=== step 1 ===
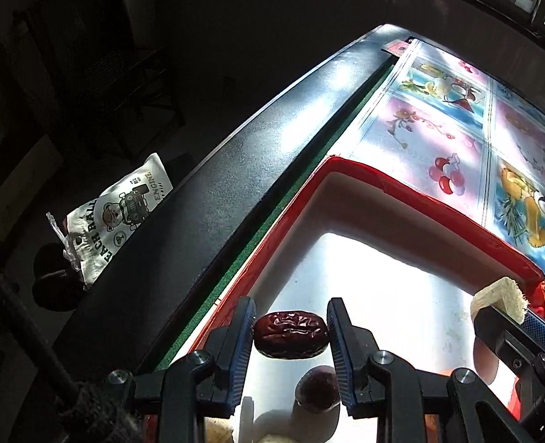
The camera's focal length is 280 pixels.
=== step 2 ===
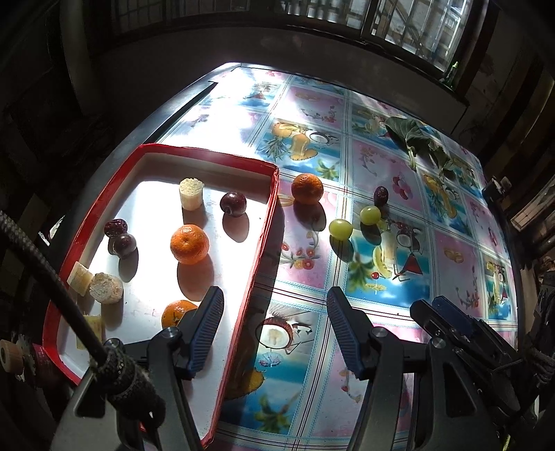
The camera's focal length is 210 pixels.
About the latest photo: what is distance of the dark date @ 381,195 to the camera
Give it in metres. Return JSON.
{"result_m": 0.253}

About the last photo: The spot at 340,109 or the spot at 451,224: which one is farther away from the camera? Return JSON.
{"result": "spot at 340,109"}

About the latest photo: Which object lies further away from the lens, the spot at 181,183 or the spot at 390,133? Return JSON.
{"result": "spot at 390,133"}

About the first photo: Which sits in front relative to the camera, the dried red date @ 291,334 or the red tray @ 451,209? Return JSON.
{"result": "dried red date"}

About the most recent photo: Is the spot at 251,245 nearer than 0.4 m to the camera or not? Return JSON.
{"result": true}

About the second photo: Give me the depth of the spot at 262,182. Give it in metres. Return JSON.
{"result_m": 0.251}

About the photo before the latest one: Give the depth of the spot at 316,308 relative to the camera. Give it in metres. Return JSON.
{"result_m": 0.161}

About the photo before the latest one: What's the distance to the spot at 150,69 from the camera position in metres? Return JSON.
{"result_m": 1.046}

